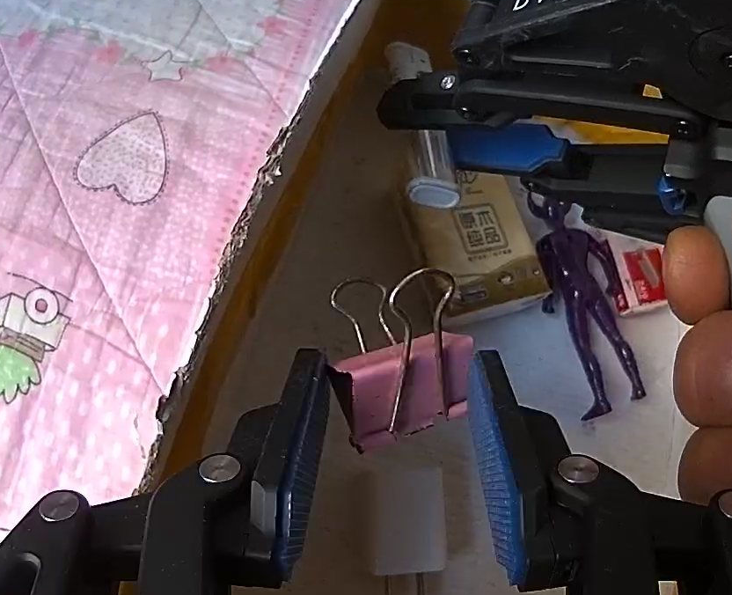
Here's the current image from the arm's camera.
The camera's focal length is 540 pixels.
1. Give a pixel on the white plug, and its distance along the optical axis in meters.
(407, 523), 0.19 m
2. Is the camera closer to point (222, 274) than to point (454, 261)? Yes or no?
yes
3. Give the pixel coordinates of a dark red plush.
I can't spot any dark red plush.
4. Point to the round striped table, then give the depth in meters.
I'd need a view that shows the round striped table, and this one doesn't.
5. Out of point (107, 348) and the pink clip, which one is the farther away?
point (107, 348)
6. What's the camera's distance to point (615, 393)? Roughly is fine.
0.25 m
